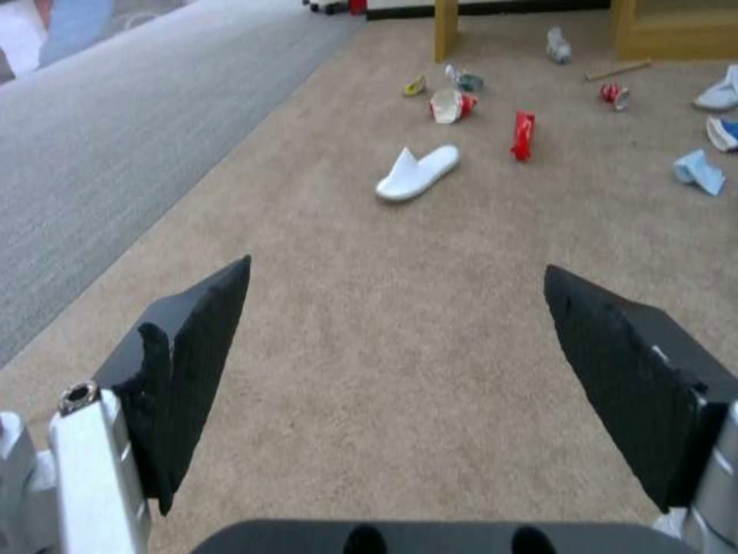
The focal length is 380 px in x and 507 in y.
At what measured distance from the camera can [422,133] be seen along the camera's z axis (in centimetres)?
115.9

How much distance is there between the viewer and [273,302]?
76.1cm

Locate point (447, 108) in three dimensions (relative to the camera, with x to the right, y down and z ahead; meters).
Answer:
(0.246, -0.404, 1.177)

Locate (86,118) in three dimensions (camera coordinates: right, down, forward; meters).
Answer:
(-1.305, -0.559, 1.704)

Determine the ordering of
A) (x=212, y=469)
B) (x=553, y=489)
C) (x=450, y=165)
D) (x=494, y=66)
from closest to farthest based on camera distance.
(x=553, y=489) → (x=212, y=469) → (x=450, y=165) → (x=494, y=66)

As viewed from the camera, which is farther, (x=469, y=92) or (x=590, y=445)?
(x=469, y=92)

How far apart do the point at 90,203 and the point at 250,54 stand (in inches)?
47.41

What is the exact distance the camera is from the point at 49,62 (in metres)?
2.52

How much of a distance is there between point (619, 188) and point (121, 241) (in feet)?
4.09

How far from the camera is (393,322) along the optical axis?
2.250 ft

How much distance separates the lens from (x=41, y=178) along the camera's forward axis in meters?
1.33

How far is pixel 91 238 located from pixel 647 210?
1.38 meters

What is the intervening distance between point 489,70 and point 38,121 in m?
2.06

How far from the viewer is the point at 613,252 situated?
2.391 feet

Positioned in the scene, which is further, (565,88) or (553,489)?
(565,88)

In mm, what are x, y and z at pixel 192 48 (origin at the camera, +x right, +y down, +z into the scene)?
(-1106, -1082, 2321)

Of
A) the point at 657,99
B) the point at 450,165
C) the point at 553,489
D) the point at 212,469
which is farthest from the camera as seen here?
the point at 657,99

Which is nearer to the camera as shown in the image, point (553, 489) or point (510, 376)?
point (553, 489)

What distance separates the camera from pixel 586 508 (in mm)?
455

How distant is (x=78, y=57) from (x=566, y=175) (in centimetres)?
321.9

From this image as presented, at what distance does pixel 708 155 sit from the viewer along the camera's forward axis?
0.90m

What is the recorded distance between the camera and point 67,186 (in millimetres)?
1252

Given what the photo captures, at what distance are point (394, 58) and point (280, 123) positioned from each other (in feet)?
2.05
